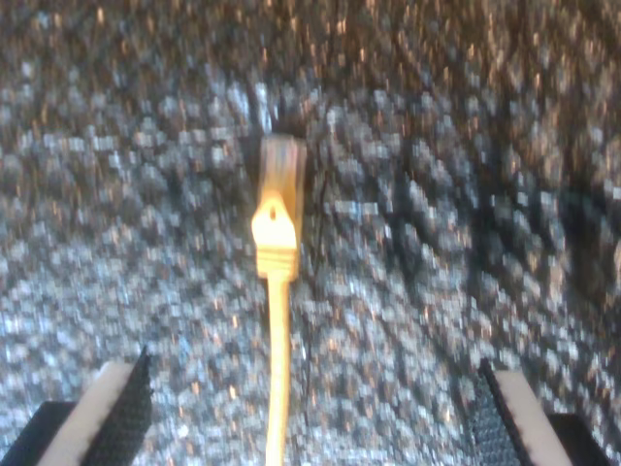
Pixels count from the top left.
**What distance is the mat at [466, 244] from the camera at?**
0.173 m

**Estimate how far from the lens the surface at [536, 209] is.**
0.169 m

**What is the Euclidean distance between the surface at [505, 249] and the mat at [466, 244]?**
0.012 m

